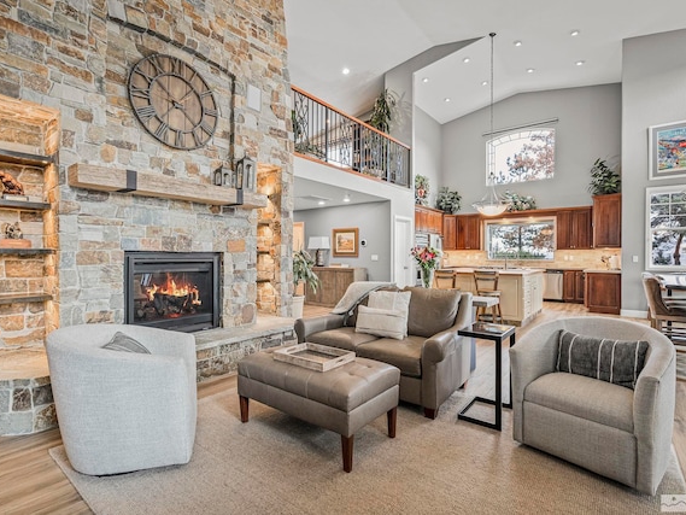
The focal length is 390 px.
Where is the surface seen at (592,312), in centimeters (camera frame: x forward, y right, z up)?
(800, 522, -116)

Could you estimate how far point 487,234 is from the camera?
10.7 metres

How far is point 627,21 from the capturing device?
6.79 metres

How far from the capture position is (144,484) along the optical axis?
2088 millimetres

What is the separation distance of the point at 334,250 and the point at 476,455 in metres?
6.80

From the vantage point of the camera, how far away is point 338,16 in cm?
666

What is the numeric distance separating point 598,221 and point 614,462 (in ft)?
26.2

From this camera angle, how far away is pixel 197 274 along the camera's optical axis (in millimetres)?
4274

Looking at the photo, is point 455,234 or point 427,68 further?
point 455,234

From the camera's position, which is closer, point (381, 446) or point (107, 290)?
point (381, 446)

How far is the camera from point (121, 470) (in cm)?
214

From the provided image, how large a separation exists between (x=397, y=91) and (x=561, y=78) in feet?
12.8

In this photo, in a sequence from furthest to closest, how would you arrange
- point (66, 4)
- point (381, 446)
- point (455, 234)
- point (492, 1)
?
point (455, 234), point (492, 1), point (66, 4), point (381, 446)

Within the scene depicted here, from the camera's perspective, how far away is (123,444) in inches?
83.8

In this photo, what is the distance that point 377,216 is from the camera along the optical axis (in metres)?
8.19

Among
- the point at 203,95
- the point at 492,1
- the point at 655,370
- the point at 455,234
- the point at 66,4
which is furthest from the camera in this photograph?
the point at 455,234

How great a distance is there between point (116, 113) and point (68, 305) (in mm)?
1740

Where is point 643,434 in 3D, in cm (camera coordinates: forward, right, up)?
(193, 152, -89)

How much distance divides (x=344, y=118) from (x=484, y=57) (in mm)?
3554

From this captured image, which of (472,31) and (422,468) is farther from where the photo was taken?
(472,31)

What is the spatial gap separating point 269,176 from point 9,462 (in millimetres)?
3777

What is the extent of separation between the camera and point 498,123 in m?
10.5

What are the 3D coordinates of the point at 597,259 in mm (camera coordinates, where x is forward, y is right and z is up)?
(9279, 6172, -59)
